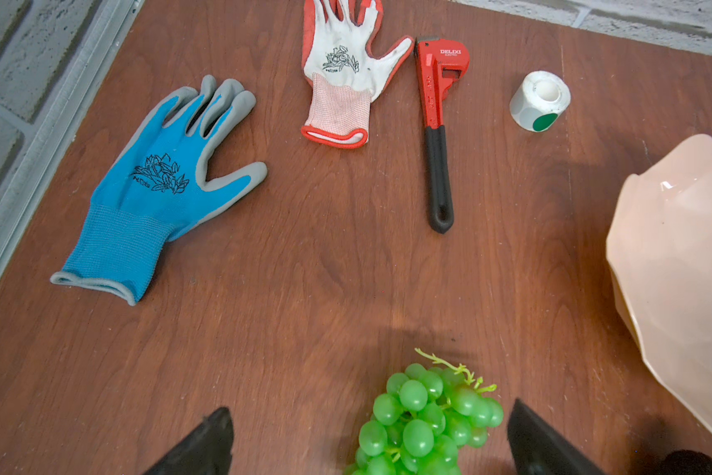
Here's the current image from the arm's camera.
Prompt: If a card slides sideways across the lens and the blue glove at pixel x=153, y=198 is still visible after the small white tape roll at pixel x=540, y=101 is hidden, which side did the card come from, left or right?
Response: Right.

Prompt: Looking from the camera, on which side of the red-and-white glove at pixel x=347, y=77 would you find the small white tape roll at pixel x=540, y=101, left or right?
Response: Right.

Prompt: Fill the blank with left or right so the sentence is correct for the camera view: 'The gripper is not to the ___ of the blue glove at pixel x=153, y=198.'
Response: Left.

